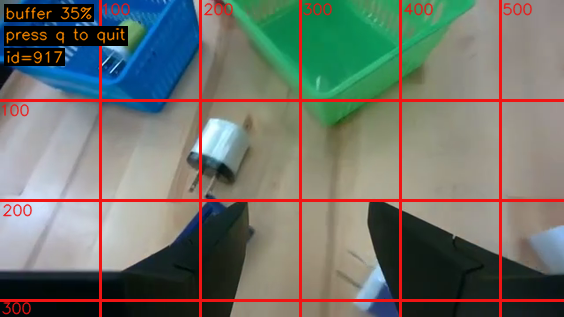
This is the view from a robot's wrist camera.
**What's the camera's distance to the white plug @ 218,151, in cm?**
~18.0 cm

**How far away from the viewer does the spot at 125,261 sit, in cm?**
~18.9 cm

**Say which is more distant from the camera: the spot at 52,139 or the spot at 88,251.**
The spot at 52,139

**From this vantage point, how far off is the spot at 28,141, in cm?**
~25.1 cm

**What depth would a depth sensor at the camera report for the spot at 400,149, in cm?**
~19.0 cm

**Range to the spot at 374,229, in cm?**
~10.2 cm

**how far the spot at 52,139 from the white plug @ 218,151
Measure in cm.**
~17.6 cm

